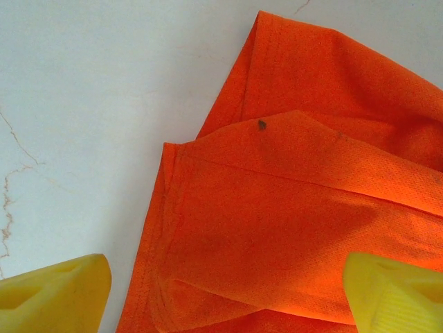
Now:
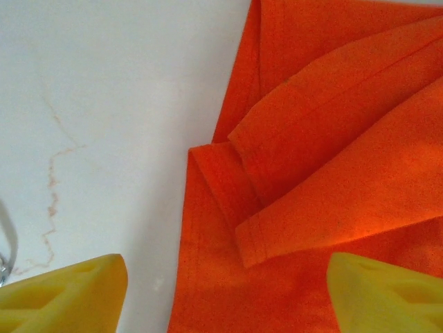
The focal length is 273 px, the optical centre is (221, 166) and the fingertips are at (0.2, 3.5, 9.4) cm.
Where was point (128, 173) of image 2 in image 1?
[90, 190]
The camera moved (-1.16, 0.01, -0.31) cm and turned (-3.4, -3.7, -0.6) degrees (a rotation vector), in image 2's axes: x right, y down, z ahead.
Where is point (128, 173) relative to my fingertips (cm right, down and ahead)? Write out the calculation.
In image 1: (90, 190)
Lens distortion: small
Corrected for the turn = (90, 190) rotated by (3.4, 3.7, 0.6) degrees = (111, 172)
Shift in x = 111 - 128 = -17 px
Pixels from centre = 111 - 221 = -110 px
Depth = (focal length * move right - pixels from centre * move ahead) / shift = (273 * (-1.16) - (-110) * (-0.31)) / (-17) = (-316.68 - 34.1) / (-17) = -350.78 / (-17) = 20.6 cm
Right of the camera = (x - centre x) * depth / focal length = (128 - 221) * 20.6 / 273 = -7.0 cm
Down from the camera = (y - centre y) * depth / focal length = (173 - 166) * 20.6 / 273 = 0.5 cm
From the fingertips = (right, down, depth) - fingertips = (-7.0, 0.5, 20.6) - (0.2, 3.5, 9.4) = (-7.2, -3.0, 11.2) cm
Between the fingers? no
